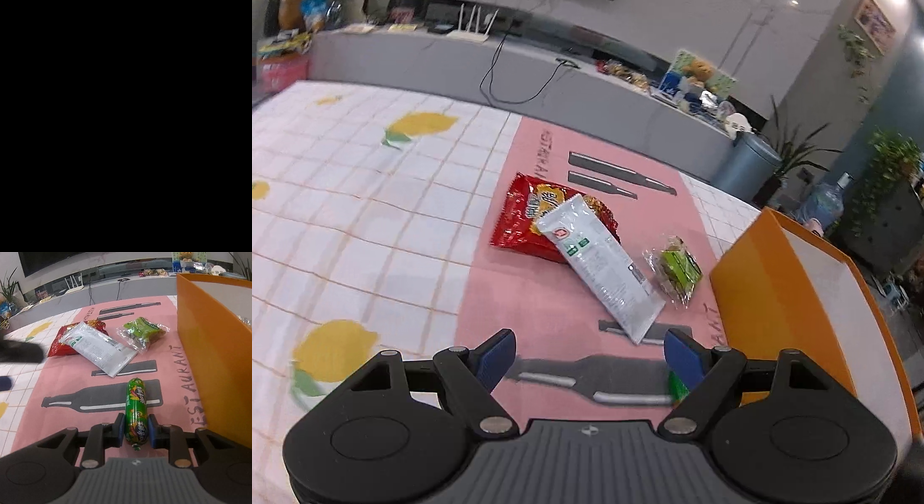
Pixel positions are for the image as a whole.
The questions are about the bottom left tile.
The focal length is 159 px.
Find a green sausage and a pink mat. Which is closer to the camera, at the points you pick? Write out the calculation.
Green sausage: pixel (135, 409), depth ≈ 13.4 cm
Pink mat: pixel (63, 384), depth ≈ 22.4 cm
Depths: 13.4 < 22.4
Closer: green sausage
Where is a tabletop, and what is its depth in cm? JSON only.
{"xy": [2, 407], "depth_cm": 20.7}
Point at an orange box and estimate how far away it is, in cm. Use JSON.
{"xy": [224, 357], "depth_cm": 10.2}
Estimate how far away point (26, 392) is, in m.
0.22
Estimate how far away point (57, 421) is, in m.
0.18
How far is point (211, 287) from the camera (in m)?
0.21
